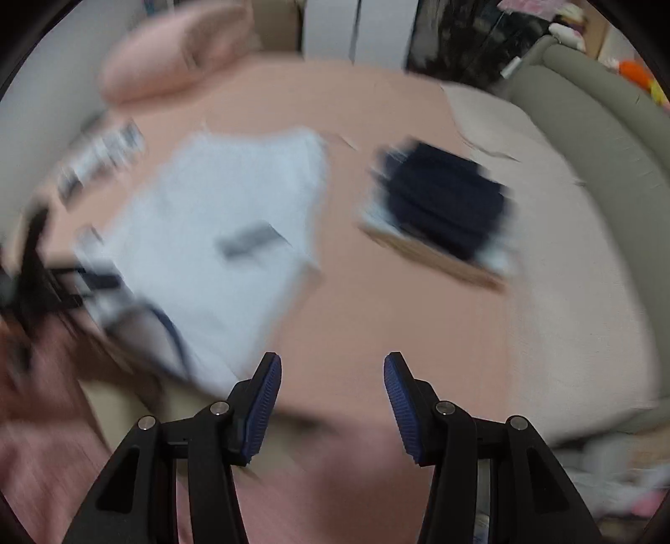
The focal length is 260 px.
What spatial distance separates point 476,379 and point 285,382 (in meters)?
0.257

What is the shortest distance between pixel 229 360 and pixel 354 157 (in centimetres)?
44.6

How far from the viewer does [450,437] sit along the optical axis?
2.45 inches

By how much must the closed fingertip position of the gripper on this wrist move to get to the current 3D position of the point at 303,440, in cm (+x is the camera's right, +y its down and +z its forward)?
(-3.6, 13.4, 13.1)

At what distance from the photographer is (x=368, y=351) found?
317 millimetres

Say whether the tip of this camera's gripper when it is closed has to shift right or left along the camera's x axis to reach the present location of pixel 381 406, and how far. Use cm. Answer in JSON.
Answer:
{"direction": "right", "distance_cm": 5.6}

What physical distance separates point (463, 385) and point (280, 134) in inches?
24.09

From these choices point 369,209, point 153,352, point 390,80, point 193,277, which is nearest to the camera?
point 153,352

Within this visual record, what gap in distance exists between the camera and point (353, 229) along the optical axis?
0.399m

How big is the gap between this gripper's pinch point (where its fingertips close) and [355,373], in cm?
18.7

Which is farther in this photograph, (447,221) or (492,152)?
(492,152)

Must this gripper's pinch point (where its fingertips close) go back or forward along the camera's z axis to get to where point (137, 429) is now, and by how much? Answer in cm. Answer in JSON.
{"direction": "back", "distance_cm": 7.5}

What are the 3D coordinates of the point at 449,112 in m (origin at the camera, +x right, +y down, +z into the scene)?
(0.410, -0.635, 0.682)

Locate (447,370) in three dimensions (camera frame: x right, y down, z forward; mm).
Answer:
(151, 106, 310)

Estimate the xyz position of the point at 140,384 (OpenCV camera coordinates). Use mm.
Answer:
(-263, 127, 261)

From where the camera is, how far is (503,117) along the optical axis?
633 millimetres

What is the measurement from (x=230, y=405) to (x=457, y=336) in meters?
0.333

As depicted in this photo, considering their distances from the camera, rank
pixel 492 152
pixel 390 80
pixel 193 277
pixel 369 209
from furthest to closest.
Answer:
pixel 390 80 > pixel 492 152 > pixel 369 209 > pixel 193 277

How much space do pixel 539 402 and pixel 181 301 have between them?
1.801 ft

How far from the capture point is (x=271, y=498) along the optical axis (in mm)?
221

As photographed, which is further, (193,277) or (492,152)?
(492,152)

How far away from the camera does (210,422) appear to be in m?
0.065

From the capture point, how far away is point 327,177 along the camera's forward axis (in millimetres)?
450

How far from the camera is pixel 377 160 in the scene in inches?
19.24

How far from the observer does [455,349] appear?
1.063 ft

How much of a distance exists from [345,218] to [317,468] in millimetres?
362

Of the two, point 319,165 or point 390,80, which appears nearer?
point 319,165
